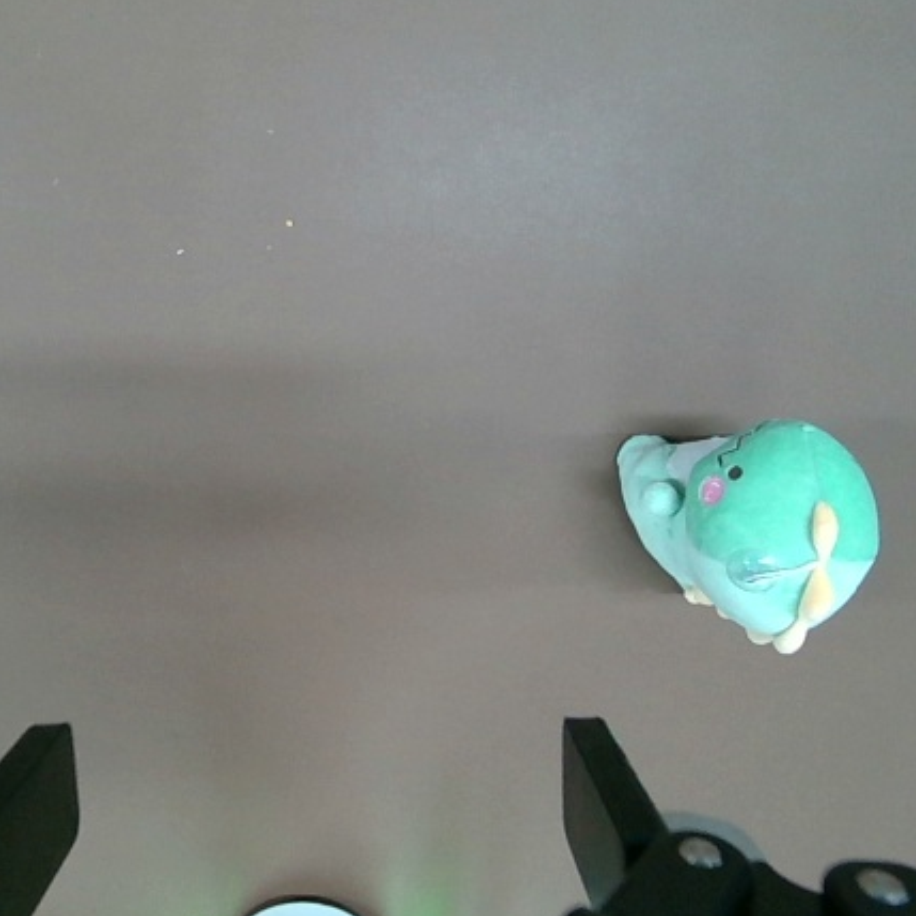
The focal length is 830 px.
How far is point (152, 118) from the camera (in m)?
0.568
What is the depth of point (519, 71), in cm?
55.9
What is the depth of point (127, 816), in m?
0.685
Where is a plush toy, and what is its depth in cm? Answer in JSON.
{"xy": [756, 517], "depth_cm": 45.1}
